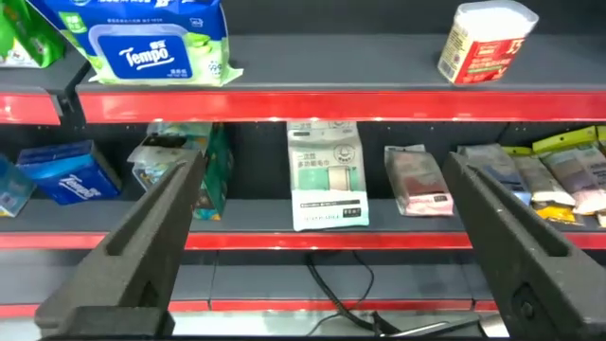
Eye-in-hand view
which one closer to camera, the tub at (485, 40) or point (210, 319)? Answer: The tub at (485, 40).
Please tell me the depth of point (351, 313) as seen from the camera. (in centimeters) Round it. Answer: 100 centimeters.
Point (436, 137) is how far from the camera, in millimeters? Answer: 849 millimeters.
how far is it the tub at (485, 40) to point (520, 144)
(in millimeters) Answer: 670 millimeters.
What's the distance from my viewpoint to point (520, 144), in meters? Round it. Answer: 0.87 meters.
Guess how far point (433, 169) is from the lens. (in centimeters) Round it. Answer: 78 centimeters.
